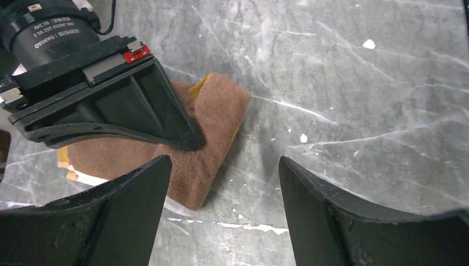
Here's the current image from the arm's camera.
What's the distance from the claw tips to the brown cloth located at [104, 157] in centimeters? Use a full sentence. The brown cloth located at [104, 157] sits 17.9 centimeters from the gripper's fingertips.
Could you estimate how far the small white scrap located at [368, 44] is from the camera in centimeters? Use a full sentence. The depth of the small white scrap located at [368, 44] is 22.1 centimeters.
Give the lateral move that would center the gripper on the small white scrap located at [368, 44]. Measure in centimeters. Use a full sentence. Lining my fingers up with the small white scrap located at [368, 44] takes a sideways move of 13.1 centimeters to the right.
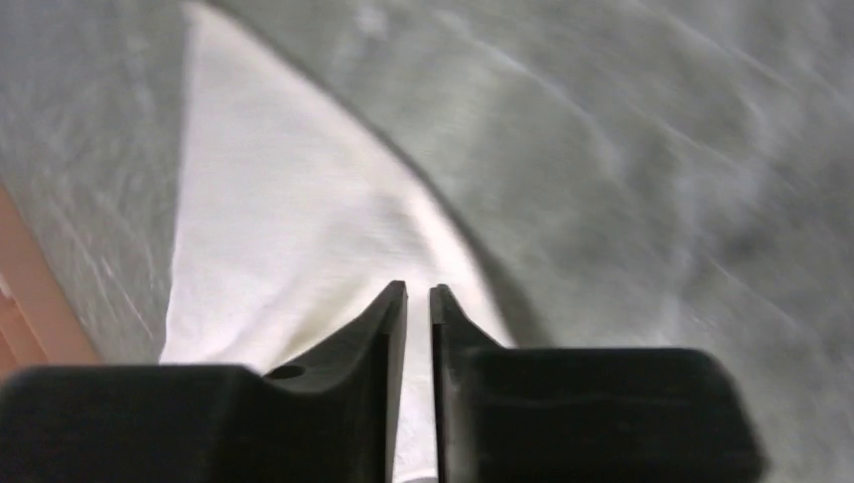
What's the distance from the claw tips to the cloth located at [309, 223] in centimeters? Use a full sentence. The cloth located at [309, 223] sits 10.5 centimeters from the gripper's fingertips.
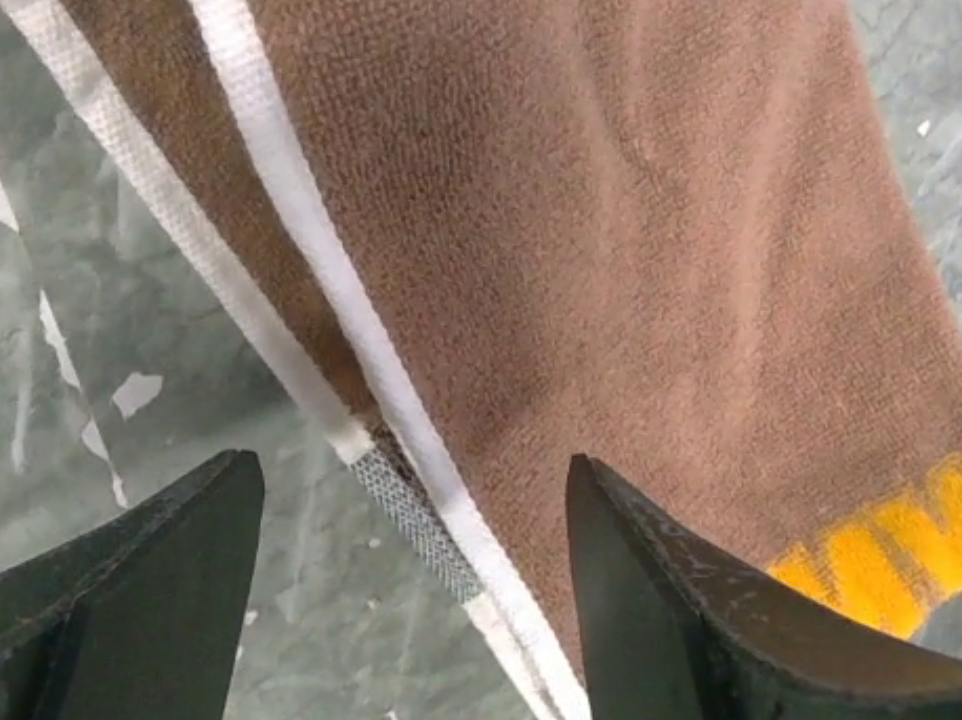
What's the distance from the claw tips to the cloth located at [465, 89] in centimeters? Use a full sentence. The cloth located at [465, 89] sits 6.3 centimeters from the gripper's fingertips.
